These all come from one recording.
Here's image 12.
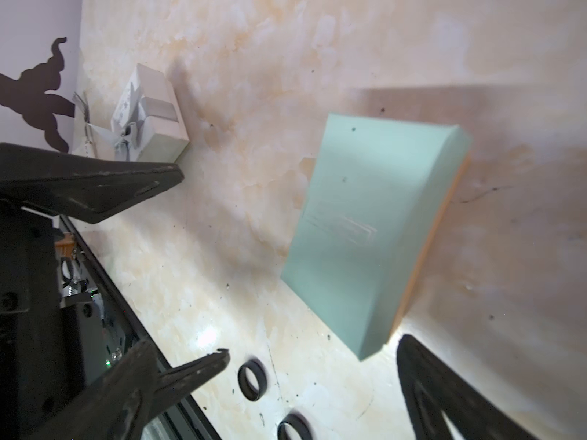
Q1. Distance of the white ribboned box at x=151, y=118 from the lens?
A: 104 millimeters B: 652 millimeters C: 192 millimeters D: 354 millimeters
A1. C: 192 millimeters

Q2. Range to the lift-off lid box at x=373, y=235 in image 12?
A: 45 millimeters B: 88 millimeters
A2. B: 88 millimeters

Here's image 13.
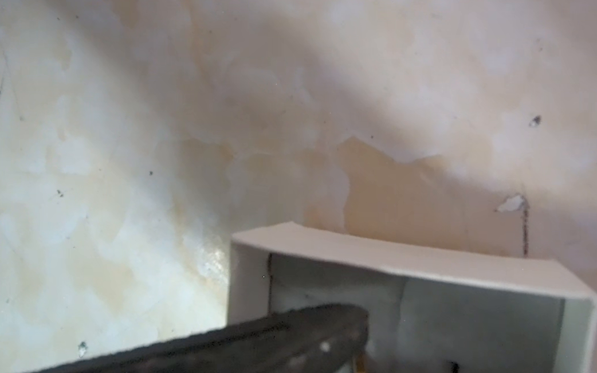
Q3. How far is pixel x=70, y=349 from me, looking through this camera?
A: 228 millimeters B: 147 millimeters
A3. B: 147 millimeters

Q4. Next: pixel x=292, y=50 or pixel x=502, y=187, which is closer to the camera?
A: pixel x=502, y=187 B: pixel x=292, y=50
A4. A: pixel x=502, y=187

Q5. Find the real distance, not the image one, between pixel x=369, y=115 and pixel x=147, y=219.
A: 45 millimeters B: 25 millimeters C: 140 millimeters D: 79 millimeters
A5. D: 79 millimeters

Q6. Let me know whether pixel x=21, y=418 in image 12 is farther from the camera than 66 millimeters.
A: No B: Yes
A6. B: Yes

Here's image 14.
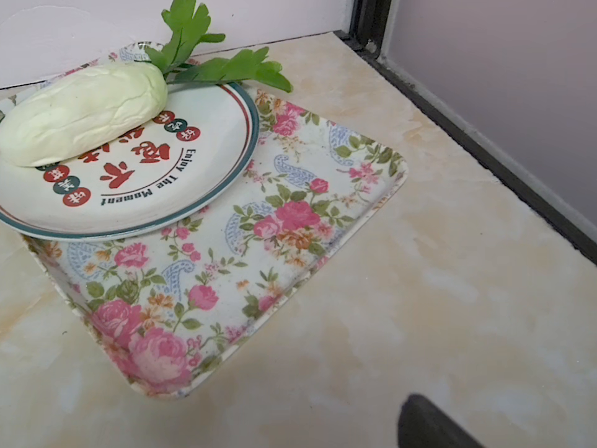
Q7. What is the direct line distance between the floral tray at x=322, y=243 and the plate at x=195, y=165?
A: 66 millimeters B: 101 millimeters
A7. B: 101 millimeters

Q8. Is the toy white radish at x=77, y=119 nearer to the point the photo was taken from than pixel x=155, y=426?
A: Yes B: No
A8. B: No

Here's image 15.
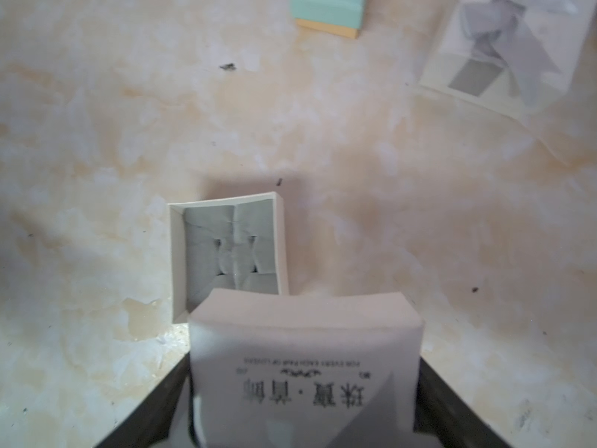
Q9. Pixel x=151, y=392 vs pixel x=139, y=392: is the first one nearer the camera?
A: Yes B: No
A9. A: Yes

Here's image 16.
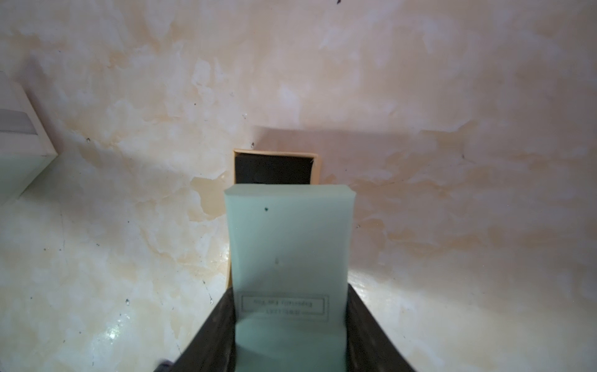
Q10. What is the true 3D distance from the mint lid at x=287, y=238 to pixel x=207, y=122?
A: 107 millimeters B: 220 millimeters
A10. A: 107 millimeters

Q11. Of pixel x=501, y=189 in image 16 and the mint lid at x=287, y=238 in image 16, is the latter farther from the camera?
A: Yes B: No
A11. B: No

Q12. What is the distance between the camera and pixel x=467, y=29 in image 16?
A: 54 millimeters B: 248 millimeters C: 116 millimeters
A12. C: 116 millimeters

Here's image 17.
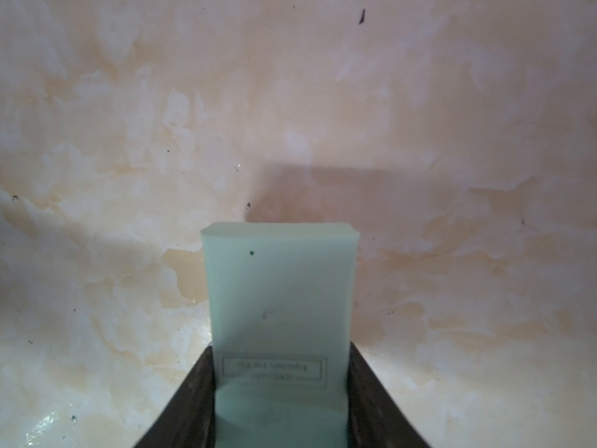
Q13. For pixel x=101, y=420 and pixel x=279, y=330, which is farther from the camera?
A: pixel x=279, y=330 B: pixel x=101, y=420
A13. B: pixel x=101, y=420

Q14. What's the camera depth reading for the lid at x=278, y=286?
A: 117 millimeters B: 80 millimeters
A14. B: 80 millimeters

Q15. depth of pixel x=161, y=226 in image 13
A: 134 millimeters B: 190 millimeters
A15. A: 134 millimeters

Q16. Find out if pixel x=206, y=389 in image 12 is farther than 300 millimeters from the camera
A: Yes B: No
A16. B: No

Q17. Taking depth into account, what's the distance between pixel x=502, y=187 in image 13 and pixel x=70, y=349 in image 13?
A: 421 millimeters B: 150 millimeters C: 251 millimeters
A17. B: 150 millimeters

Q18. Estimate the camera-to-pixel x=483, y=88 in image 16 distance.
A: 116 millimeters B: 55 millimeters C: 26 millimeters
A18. A: 116 millimeters

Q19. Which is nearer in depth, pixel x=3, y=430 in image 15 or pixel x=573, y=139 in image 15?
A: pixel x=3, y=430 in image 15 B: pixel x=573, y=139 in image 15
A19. B: pixel x=573, y=139 in image 15

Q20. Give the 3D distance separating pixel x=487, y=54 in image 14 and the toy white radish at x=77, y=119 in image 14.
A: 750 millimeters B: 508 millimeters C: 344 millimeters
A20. C: 344 millimeters

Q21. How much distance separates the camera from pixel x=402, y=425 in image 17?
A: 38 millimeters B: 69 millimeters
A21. B: 69 millimeters

